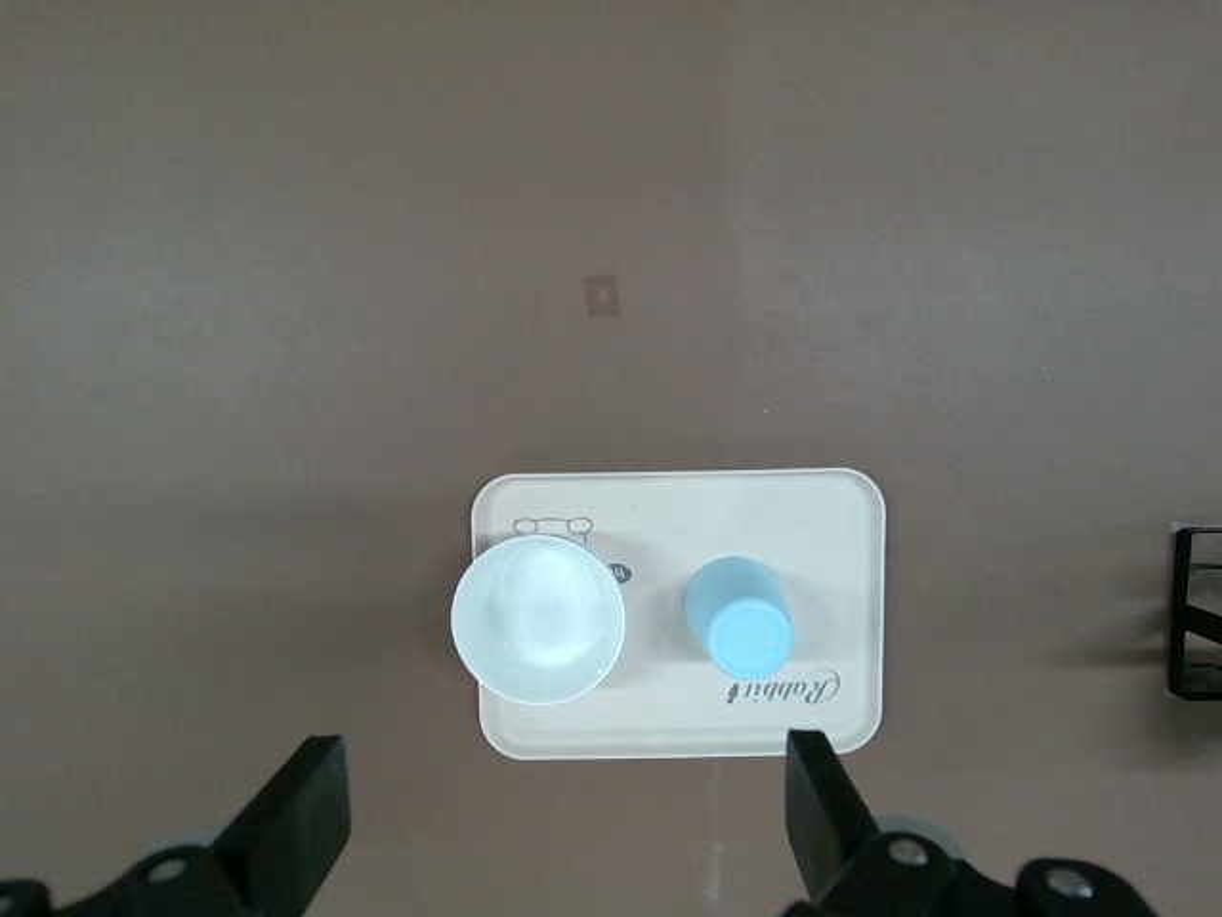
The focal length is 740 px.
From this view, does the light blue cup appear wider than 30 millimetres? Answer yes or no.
Yes
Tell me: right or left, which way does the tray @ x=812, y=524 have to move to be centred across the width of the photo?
Left
